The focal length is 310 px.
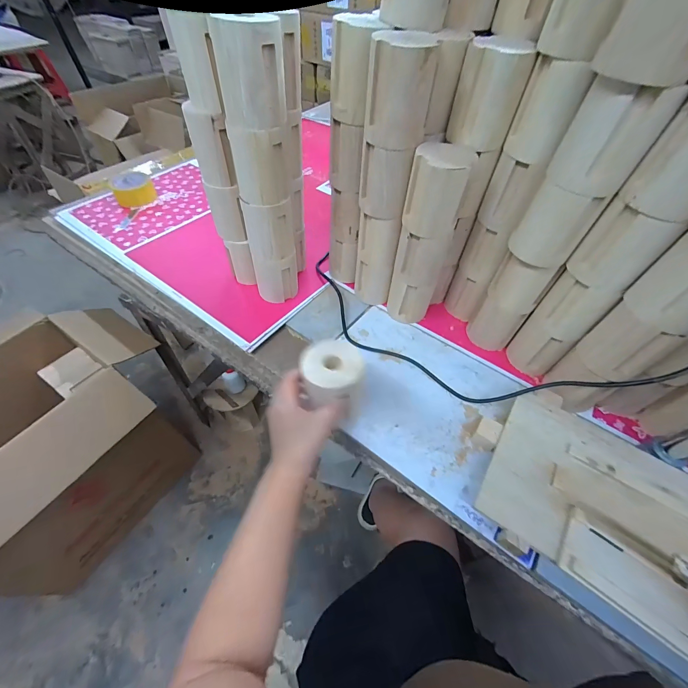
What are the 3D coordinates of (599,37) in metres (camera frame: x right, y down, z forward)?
(0.246, -0.296, 0.303)

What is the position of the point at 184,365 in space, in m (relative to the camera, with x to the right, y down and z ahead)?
(-0.678, 0.092, 1.337)

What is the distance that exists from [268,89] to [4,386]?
0.927 metres

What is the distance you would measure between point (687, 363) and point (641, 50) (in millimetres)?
347

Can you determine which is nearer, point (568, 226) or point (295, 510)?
point (295, 510)

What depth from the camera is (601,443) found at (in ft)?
1.473

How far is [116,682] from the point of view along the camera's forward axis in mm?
792

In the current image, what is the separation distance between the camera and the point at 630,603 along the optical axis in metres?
0.333

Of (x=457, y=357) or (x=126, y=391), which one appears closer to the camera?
(x=457, y=357)

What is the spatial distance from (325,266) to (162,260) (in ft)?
1.201

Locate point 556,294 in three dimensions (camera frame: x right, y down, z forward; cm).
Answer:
(31.1, -7.3, 45.9)

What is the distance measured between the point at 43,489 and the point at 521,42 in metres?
1.040

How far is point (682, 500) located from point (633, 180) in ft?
1.329

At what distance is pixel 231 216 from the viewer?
532mm

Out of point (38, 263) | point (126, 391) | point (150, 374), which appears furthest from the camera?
point (38, 263)

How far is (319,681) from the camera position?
1.458 feet

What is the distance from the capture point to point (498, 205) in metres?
0.458

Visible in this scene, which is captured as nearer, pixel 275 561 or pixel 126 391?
pixel 275 561

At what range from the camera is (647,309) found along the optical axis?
0.362 meters

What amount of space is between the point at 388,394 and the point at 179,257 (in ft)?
1.842

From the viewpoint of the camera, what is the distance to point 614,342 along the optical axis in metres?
0.410

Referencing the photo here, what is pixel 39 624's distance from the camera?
2.697 feet

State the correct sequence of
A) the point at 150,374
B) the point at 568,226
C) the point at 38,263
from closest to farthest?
the point at 568,226 < the point at 150,374 < the point at 38,263
